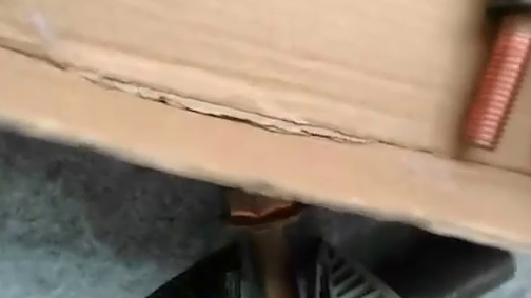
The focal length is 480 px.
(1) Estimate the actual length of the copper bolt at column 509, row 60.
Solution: It measures roughly 0.029 metres.
